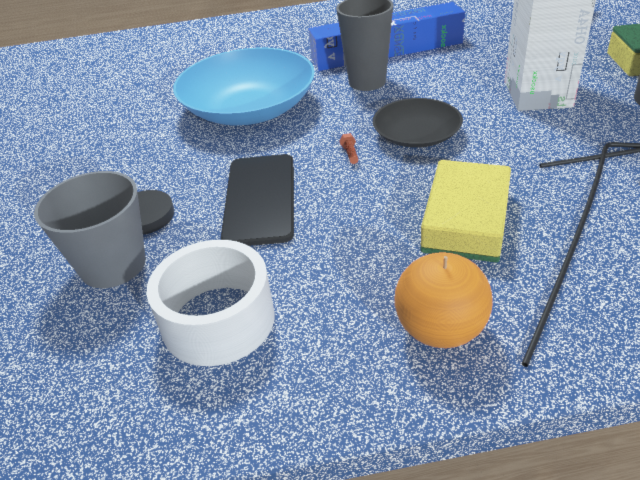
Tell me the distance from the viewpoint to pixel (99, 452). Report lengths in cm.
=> 42.6cm.
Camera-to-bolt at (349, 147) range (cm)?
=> 66.9cm.
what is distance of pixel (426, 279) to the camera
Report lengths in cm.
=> 43.6cm.
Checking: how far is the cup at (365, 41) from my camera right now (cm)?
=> 73.9cm.
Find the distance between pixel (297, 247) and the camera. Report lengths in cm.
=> 57.1cm.
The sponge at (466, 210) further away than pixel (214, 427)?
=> Yes.
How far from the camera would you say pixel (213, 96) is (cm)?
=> 79.6cm.
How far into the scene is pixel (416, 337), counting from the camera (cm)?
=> 45.1cm.
